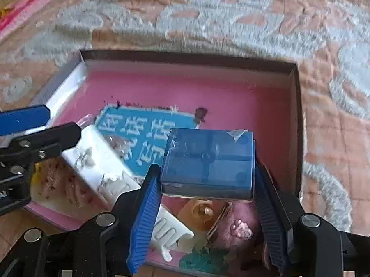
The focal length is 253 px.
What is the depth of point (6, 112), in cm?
14.4
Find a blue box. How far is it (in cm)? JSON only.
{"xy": [208, 165], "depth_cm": 10.3}
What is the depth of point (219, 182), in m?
0.098
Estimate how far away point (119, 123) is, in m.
0.273
